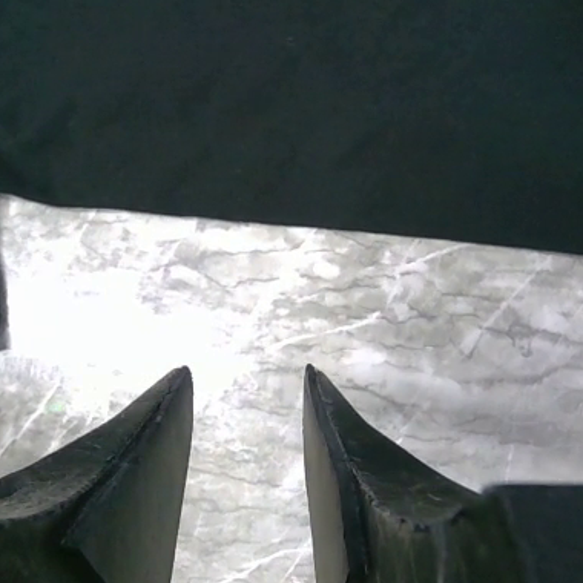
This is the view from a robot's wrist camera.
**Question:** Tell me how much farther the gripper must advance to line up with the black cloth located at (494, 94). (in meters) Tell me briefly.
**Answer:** 0.118 meters along the approach axis.

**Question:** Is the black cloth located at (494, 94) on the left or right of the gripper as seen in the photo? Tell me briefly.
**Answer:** It's right for the black cloth located at (494, 94).

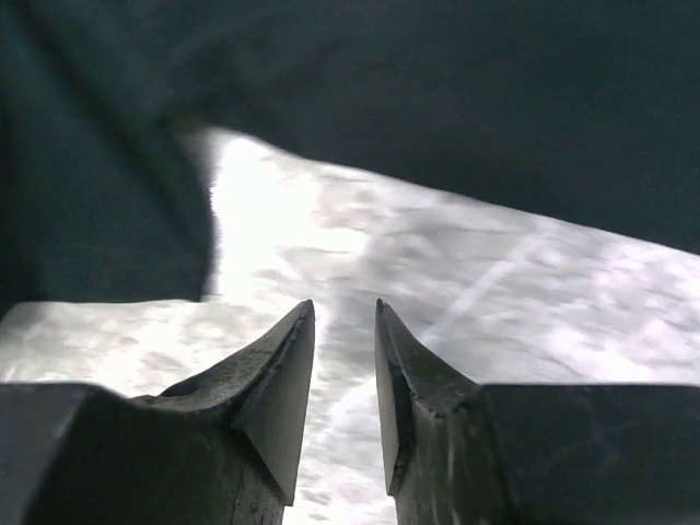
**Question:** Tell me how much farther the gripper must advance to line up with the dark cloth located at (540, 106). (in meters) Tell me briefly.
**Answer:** 0.059 meters along the approach axis.

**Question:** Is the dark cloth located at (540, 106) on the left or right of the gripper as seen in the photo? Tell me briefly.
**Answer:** It's right for the dark cloth located at (540, 106).

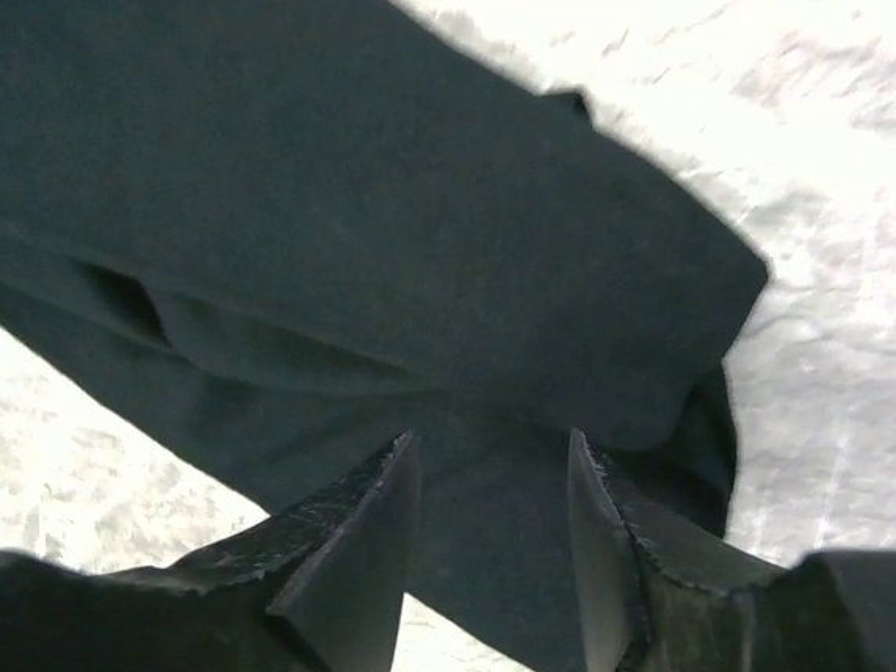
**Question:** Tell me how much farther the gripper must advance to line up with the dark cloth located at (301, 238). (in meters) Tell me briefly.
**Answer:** 0.069 meters along the approach axis.

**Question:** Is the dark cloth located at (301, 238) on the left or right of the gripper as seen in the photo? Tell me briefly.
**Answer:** It's left for the dark cloth located at (301, 238).

